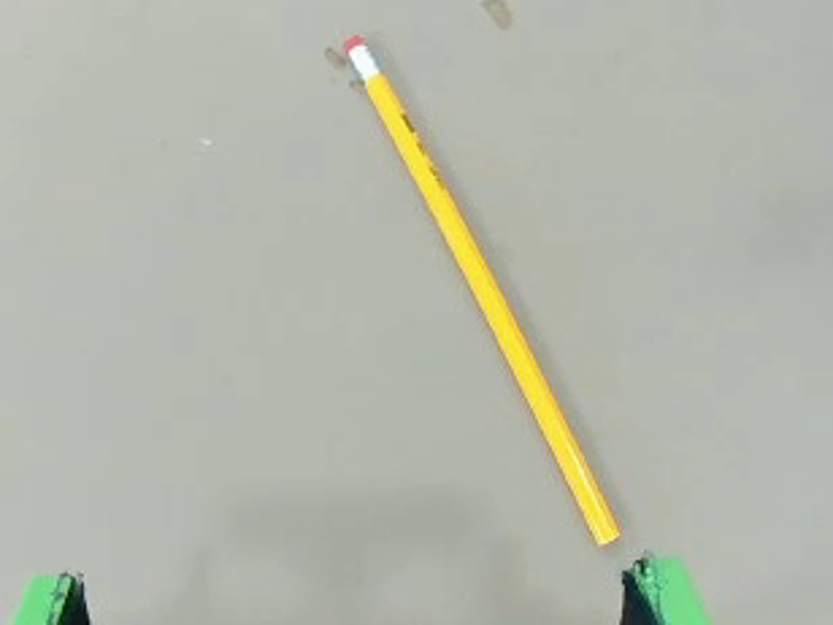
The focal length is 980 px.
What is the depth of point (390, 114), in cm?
31.8
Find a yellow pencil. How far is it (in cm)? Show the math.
Position in the image: (382, 93)
Endpoints: (355, 36), (611, 540)
Apparent size = √((611 − 355)² + (540 − 36)²) = 565 px
Actual size ≈ 18.5 cm
Depth = focal length × actual size ÷ apparent size = 980 × 18.5 ÷ 565 = 32.1 cm
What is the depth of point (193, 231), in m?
0.336
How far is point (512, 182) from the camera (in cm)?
31.3
